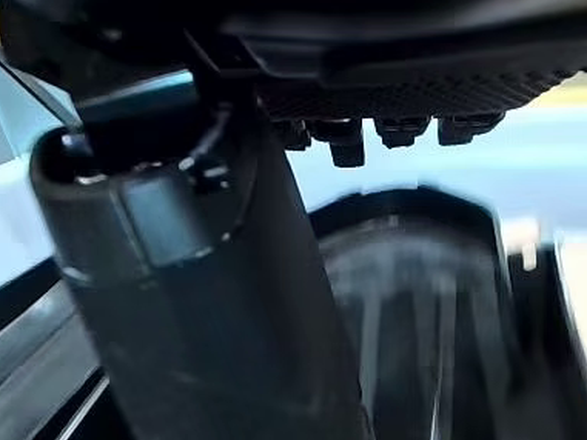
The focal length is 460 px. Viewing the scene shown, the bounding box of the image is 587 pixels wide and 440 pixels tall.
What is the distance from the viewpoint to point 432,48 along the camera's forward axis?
0.055 meters

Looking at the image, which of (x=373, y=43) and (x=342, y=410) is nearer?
(x=373, y=43)

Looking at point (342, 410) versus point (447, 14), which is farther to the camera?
point (342, 410)

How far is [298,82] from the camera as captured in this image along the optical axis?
6.5 cm

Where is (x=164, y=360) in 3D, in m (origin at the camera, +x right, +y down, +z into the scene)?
(-0.019, 0.021, 0.072)

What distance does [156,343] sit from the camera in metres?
0.070

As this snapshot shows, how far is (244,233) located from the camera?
0.066m

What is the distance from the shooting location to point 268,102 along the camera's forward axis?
70mm

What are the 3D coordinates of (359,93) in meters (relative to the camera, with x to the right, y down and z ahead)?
(0.010, -0.019, 0.069)

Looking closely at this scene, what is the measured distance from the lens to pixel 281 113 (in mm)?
74

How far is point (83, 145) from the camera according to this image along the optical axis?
0.067 meters

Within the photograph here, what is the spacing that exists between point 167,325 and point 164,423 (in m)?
0.020

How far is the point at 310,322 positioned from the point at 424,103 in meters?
0.040

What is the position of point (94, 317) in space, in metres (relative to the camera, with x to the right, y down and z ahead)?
(-0.028, 0.014, 0.071)

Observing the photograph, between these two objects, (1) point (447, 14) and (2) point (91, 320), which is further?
(2) point (91, 320)

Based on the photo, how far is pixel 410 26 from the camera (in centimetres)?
5.3

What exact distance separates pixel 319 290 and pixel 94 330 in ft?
0.113

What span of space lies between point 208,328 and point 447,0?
2.08 inches

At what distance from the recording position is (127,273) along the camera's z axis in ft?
0.213

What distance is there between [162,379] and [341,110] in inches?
1.96
